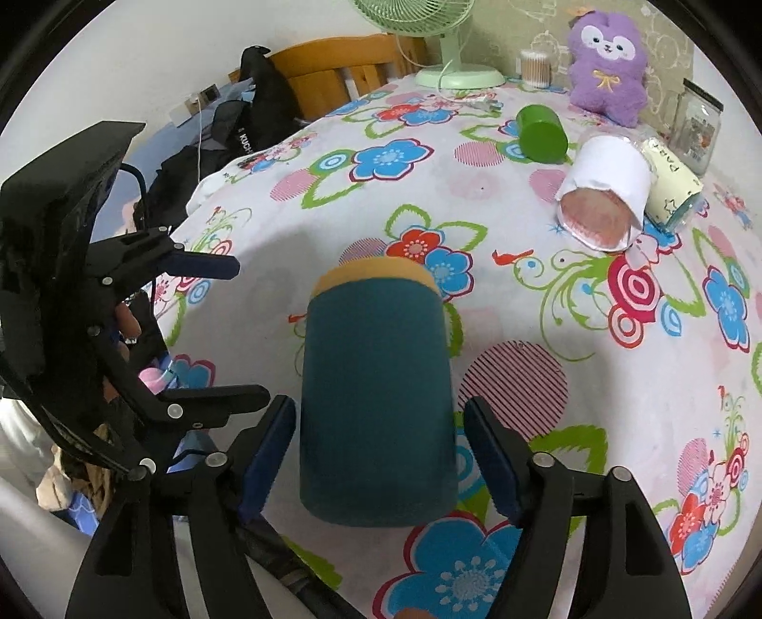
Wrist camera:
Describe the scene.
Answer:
Black gripper jaws are open around a teal cylindrical object on a table with a colourful floral cloth. Several small containers, a purple plush toy and a green fan sit towards the back. A wooden chair and a dark bag are at the left.
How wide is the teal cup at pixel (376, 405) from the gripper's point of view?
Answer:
About 6.0cm, judging by the image.
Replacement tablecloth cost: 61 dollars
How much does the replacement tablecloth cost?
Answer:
The replacement tablecloth costs 61 dollars.
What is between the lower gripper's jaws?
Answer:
A teal cylindrical object with a tan end
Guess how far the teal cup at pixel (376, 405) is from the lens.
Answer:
The teal cup at pixel (376, 405) sits about 9.7cm away.
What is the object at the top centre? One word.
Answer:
Fan
